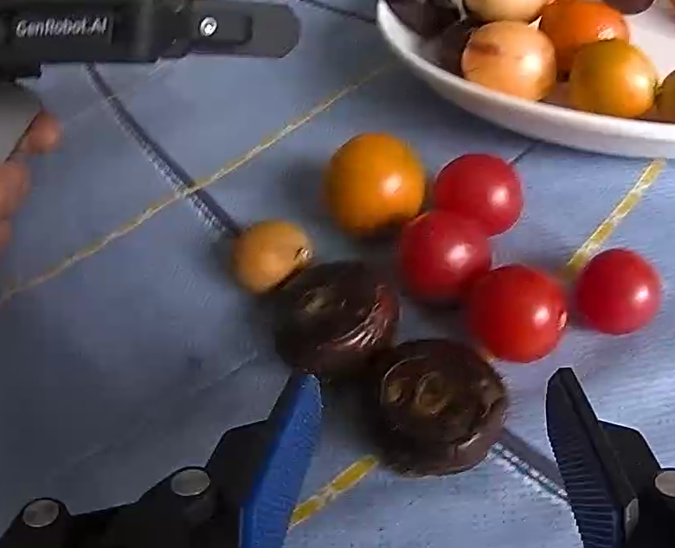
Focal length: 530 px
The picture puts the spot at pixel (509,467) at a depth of 13.8 cm.
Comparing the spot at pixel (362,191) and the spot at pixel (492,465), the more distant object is the spot at pixel (362,191).
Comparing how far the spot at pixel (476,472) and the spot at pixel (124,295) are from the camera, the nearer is the spot at pixel (476,472).
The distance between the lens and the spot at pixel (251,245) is 18.6 cm.
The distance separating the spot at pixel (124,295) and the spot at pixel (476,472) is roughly 15.5 cm.
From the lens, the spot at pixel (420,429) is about 13.2 cm away.
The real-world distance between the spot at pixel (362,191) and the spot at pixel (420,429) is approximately 8.5 cm.
